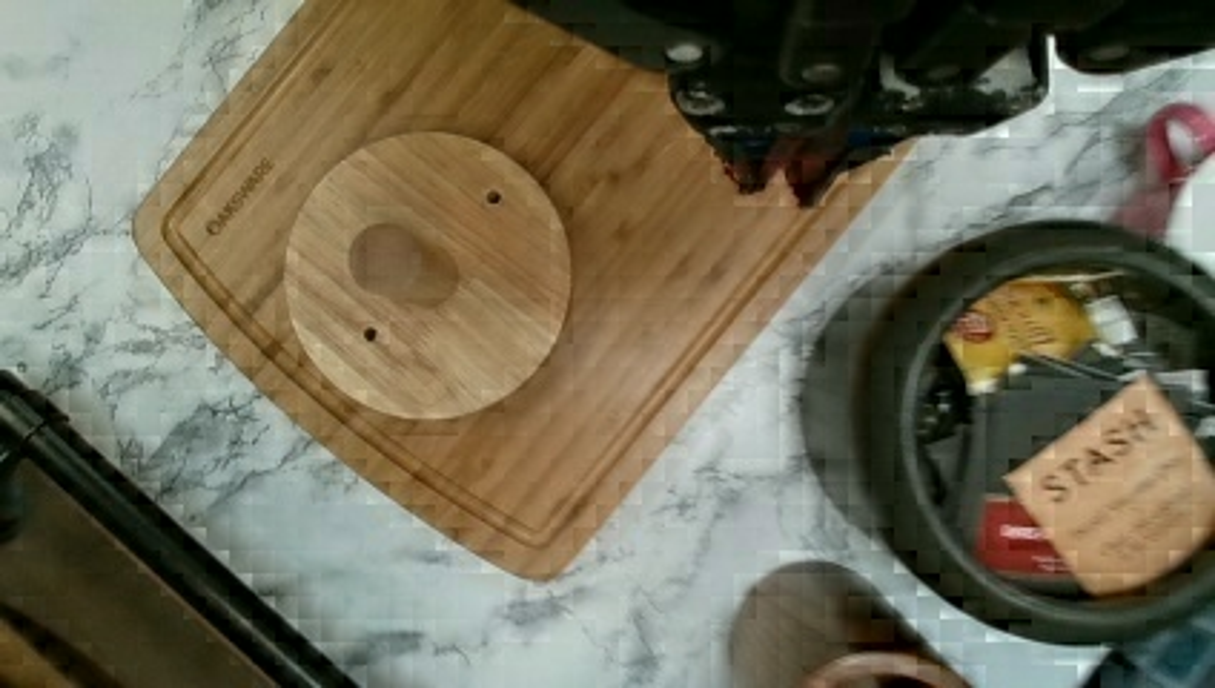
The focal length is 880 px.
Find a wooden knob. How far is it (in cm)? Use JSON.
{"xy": [428, 250], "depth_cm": 38.9}
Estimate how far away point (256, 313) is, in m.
0.47
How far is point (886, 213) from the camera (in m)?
0.47
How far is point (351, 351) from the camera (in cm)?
43.8
